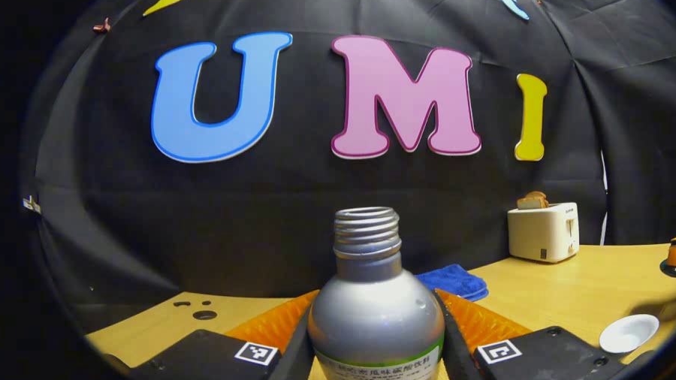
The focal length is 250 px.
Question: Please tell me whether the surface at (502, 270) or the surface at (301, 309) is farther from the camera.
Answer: The surface at (502, 270).

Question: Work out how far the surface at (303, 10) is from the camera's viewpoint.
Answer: About 13.4 inches.

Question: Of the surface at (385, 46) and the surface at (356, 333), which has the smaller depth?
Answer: The surface at (356, 333).

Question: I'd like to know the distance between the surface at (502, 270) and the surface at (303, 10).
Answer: About 28.4 inches.

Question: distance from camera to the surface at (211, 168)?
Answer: About 13.9 inches.

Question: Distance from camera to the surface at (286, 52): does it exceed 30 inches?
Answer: No.

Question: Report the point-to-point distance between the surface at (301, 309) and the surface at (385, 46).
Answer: About 17.9 inches.

